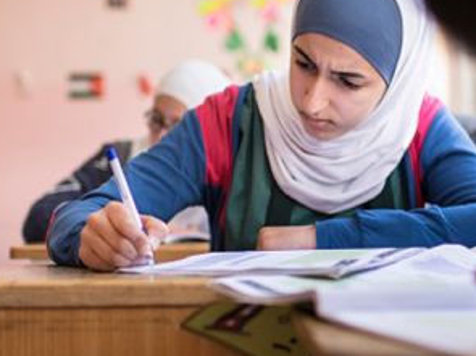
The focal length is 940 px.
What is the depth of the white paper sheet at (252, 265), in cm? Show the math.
Endpoints: (122, 268), (392, 263)
Real size ≈ 29.1 cm
Size in the image = √((392 - 122)² + (268 - 263)²) = 270 px
Depth = focal length · real size / size in the image = 940 · 29.1 / 270 = 101.3 cm
